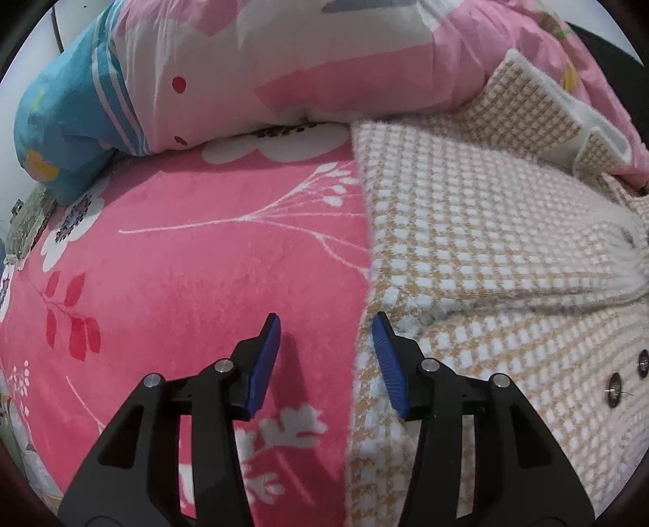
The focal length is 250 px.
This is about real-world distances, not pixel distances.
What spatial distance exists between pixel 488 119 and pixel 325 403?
0.301 metres

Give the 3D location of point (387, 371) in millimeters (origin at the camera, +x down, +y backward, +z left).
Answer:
(44, -89, -24)

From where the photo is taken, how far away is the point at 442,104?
21.1 centimetres

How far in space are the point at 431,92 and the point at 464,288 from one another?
0.660ft

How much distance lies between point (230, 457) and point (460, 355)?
0.112 meters

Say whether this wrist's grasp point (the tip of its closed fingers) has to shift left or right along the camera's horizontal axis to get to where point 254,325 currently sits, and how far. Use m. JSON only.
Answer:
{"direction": "left", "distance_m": 0.044}

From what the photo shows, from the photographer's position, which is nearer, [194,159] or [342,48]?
[342,48]

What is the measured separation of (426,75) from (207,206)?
9.92 inches

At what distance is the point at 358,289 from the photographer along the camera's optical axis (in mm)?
153

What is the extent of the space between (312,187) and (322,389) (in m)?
0.167

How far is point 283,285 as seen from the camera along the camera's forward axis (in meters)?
0.160

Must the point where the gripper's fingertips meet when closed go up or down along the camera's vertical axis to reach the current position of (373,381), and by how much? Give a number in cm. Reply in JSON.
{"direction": "down", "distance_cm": 2.3}

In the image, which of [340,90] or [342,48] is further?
[340,90]

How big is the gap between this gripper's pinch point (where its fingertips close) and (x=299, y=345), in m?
0.022

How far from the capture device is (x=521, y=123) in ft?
0.595

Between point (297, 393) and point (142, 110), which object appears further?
point (142, 110)

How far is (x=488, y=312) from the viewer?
0.386 feet

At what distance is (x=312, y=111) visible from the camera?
24.7 cm

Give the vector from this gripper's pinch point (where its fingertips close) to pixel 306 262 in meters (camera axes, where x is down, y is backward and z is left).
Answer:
(-0.032, -0.038, 0.013)

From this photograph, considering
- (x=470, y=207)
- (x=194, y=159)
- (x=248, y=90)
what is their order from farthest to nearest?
(x=194, y=159), (x=248, y=90), (x=470, y=207)

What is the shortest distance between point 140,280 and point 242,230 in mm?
106

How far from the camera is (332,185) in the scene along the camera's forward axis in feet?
0.716

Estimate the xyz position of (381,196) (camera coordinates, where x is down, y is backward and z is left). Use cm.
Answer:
(-4.2, -16.4, -3.7)

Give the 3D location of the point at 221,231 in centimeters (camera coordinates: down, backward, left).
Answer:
(-2.4, -20.0, 8.9)

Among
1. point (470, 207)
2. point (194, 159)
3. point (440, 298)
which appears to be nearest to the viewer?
point (440, 298)

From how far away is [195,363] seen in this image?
0.435ft

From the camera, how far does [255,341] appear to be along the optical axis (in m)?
0.094
